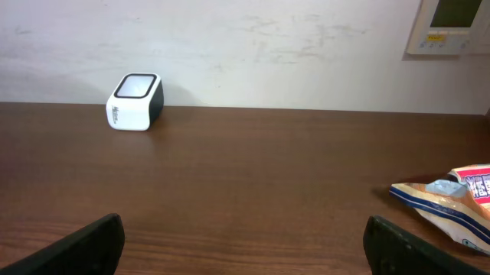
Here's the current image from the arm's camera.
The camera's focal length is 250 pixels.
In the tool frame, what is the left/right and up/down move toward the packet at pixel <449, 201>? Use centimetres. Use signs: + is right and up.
[24.5, -12.0]
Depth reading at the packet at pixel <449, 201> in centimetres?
29.2
